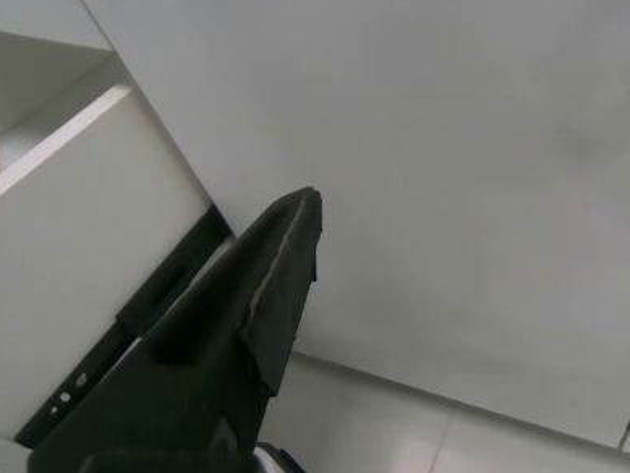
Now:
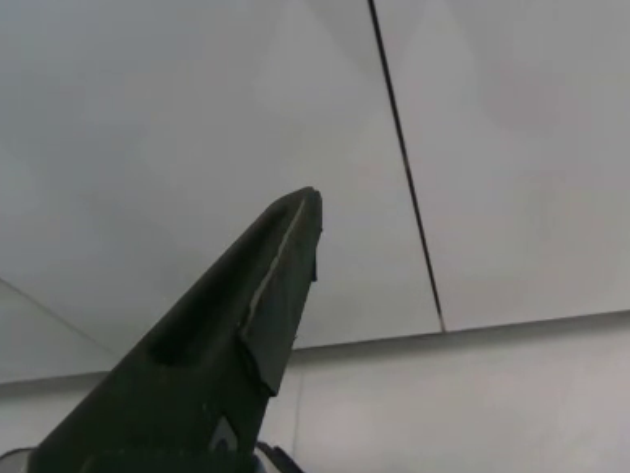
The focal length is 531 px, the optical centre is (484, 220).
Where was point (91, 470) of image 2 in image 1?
on the gripper
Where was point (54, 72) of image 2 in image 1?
[385, 108]
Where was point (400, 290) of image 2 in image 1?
[598, 394]
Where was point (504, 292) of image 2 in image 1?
out of view
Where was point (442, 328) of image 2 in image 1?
[619, 440]
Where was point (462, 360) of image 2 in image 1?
out of view
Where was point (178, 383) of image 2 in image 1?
on the gripper
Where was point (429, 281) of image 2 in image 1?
out of view
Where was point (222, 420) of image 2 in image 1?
on the gripper
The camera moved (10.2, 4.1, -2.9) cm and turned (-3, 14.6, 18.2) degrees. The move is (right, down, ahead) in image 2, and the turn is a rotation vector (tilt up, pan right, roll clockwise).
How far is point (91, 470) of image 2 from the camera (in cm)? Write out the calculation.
In image 1: it moves with the camera, so can't triangulate
Depth by eye ≈ 5.8 cm
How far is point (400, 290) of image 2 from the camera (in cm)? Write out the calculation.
In image 1: (598, 394)
Lens distortion: small
Corrected for the turn = (598, 394) rotated by (3, -14.6, -18.2) degrees = (504, 338)
Shift in x = 504 − 400 = 104 px
Pixels from centre = 504 − 484 = 20 px
Depth = (focal length × move right − pixels from centre × move ahead) ÷ shift = (531 × 10.2 − 20 × (-2.9)) ÷ 104 = (5416.2 − (-58)) ÷ 104 = 5474.2 ÷ 104 = 52.6 cm
